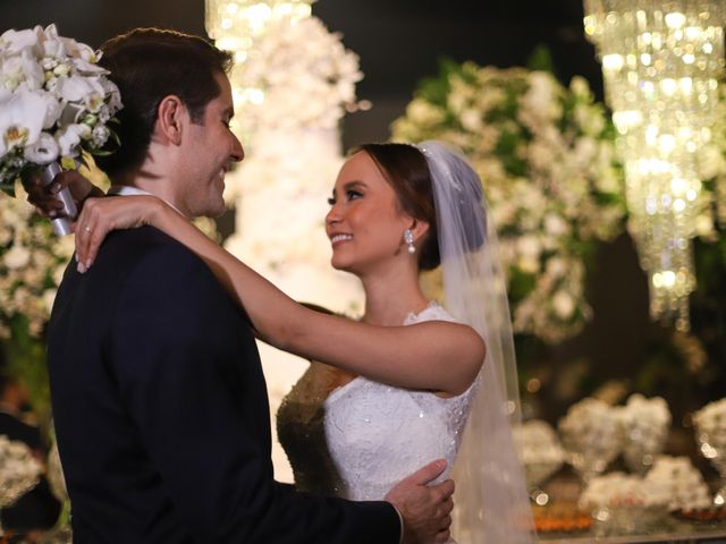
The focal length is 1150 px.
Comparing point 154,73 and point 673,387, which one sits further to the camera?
point 673,387

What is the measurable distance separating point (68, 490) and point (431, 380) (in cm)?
93

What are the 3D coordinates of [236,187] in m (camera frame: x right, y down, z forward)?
(-0.47, -0.32, 4.30)

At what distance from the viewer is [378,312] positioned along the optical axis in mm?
3092

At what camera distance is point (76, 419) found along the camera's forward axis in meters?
2.05

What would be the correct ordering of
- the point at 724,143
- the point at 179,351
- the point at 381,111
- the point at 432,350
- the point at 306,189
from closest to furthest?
the point at 179,351, the point at 432,350, the point at 306,189, the point at 724,143, the point at 381,111

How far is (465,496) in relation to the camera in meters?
3.18

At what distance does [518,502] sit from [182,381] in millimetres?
1488

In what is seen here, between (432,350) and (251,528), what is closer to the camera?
(251,528)

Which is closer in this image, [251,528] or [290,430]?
[251,528]

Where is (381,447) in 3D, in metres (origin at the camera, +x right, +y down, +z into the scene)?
(0.05, 0.43, 2.84)

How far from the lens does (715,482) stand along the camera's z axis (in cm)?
443

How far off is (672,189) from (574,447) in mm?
1167

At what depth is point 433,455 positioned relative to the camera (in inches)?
111

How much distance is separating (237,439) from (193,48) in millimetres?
810

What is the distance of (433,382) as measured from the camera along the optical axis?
274 centimetres

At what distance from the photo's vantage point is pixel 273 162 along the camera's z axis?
4.27 metres

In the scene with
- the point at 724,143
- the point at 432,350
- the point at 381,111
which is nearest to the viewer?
the point at 432,350

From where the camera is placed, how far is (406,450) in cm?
283

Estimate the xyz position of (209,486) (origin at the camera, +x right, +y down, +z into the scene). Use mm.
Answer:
(-255, 356, 1898)

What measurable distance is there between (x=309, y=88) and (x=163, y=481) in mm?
2449

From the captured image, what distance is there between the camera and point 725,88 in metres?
5.13

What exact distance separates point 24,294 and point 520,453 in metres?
2.05
